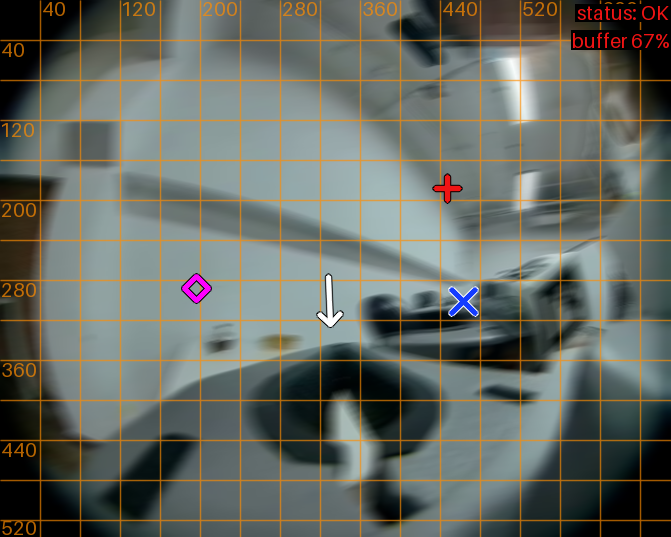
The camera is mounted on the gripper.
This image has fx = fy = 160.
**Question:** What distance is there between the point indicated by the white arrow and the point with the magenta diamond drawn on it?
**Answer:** ~34.6 inches

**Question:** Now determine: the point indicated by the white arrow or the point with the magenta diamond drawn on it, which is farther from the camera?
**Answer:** The point indicated by the white arrow

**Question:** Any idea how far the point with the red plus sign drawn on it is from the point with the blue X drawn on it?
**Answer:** ~114.4 inches

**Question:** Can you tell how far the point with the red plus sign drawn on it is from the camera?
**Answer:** ~98.6 inches

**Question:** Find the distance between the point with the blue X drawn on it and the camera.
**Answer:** ~137.7 inches

